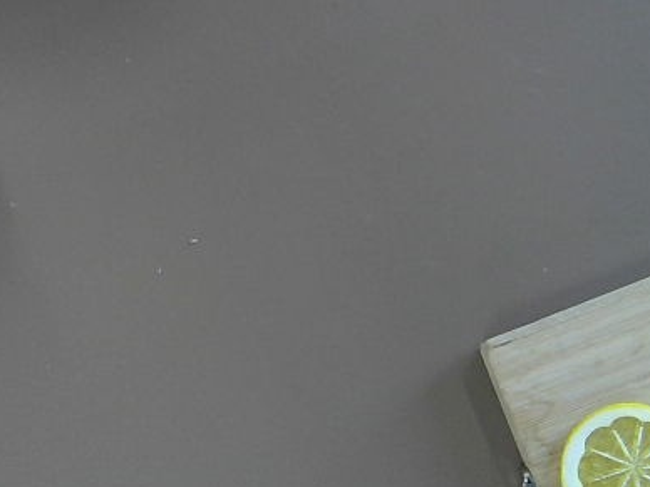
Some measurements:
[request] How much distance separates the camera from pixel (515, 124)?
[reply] 370 mm
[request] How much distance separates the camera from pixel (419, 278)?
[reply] 370 mm
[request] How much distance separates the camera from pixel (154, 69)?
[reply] 371 mm
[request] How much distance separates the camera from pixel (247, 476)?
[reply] 369 mm
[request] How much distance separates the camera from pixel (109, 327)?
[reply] 369 mm
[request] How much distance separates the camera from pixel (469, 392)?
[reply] 369 mm
